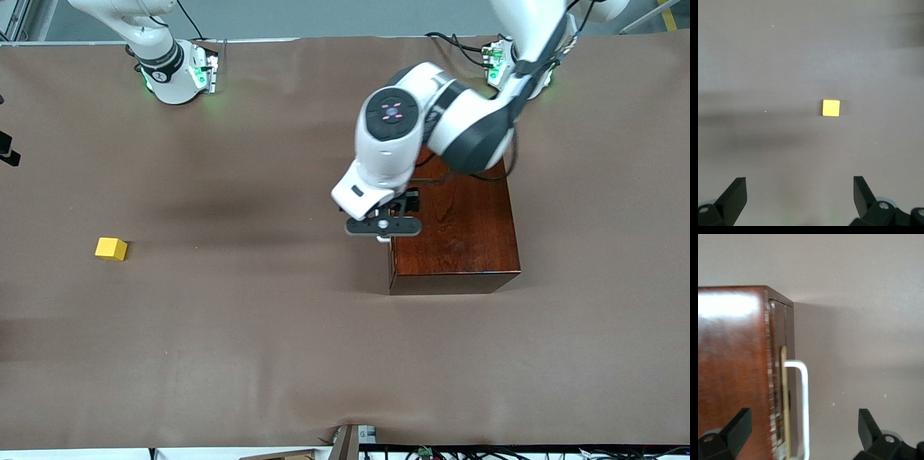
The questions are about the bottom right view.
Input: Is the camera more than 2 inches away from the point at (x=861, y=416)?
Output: Yes.
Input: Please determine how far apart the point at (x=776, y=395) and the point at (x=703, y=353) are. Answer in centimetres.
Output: 9.1 centimetres.
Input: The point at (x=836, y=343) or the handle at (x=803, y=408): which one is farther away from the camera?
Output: The point at (x=836, y=343).
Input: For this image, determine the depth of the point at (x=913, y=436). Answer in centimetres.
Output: 42.6 centimetres.
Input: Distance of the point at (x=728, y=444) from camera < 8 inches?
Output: Yes.
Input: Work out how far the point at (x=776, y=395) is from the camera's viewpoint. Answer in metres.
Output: 0.214 metres.
